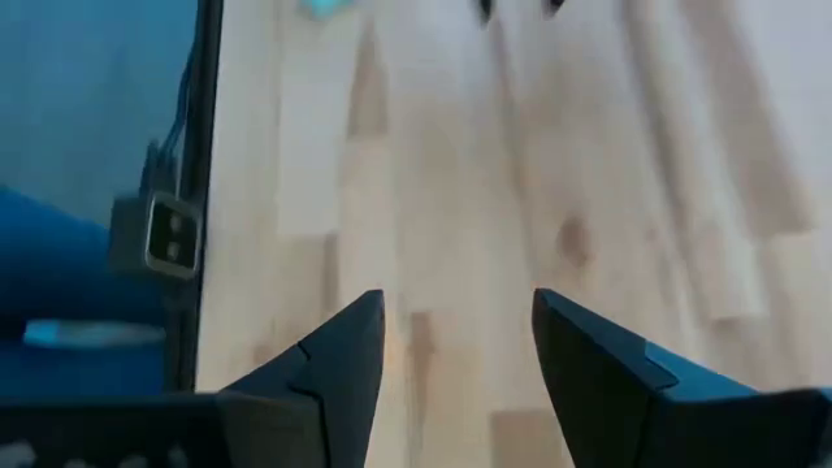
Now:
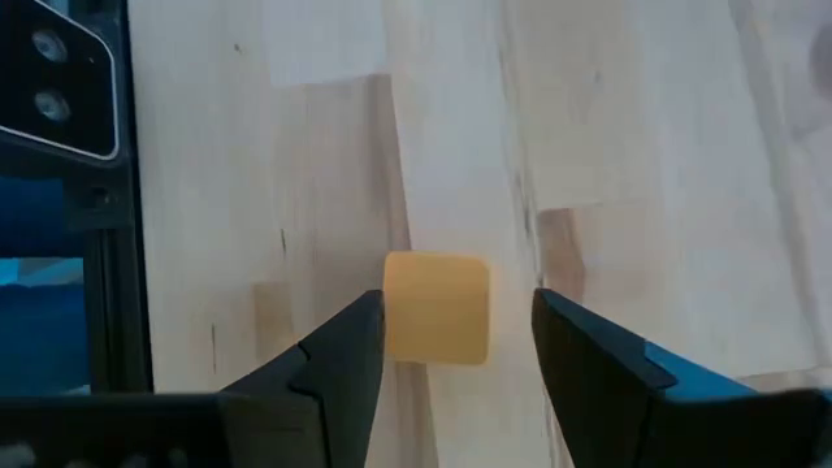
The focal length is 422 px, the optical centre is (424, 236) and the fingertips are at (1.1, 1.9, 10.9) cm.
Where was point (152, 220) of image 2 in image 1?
[207, 307]
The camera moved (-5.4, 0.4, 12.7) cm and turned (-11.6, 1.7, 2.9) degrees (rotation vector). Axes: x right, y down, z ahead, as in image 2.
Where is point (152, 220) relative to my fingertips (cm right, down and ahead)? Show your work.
In image 1: (207, 307)
Lens distortion: small
Without the rotation = (207, 307) rotated by (11.6, -1.7, -2.9) degrees = (196, 233)
Disparity in x = 196 - 152 = 44 px
Pixels from centre = 196 - 424 = -228 px
Depth = (focal length * move right - pixels from centre * move ahead) / disparity = (422 * (-5.4) - (-228) * 12.7) / 44 = (-2278.8 - (-2895.6)) / 44 = 616.8 / 44 = 14.0 cm
Right of the camera = (x - centre x) * depth / focal length = (152 - 424) * 14.0 / 422 = -9.0 cm
Down from the camera = (y - centre y) * depth / focal length = (220 - 236) * 14.0 / 422 = -0.5 cm
From the fingertips = (right, down, depth) - fingertips = (-9.0, -0.5, 14.0) - (1.1, 1.9, 10.9) = (-10.1, -2.4, 3.1) cm
Between the fingers? no
